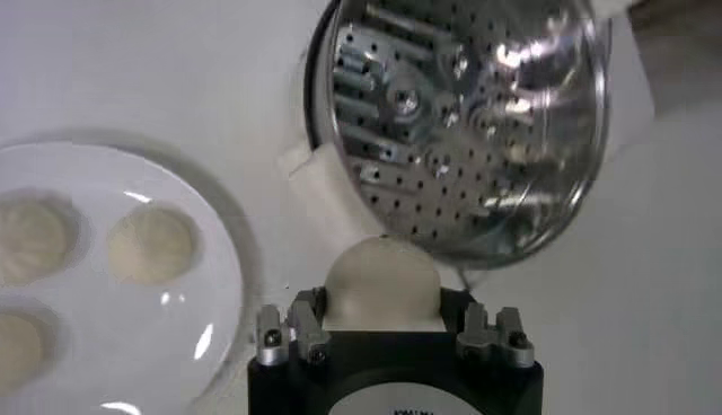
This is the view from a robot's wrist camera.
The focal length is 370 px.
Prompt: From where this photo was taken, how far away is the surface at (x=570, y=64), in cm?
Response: 38.6 centimetres

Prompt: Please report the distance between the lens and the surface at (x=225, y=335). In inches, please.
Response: 17.3 inches

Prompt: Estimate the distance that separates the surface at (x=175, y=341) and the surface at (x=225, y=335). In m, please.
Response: 0.055 metres

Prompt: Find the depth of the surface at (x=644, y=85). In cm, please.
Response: 73.4 centimetres

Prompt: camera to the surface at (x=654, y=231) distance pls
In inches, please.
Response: 30.7 inches

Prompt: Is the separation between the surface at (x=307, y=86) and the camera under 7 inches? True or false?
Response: false

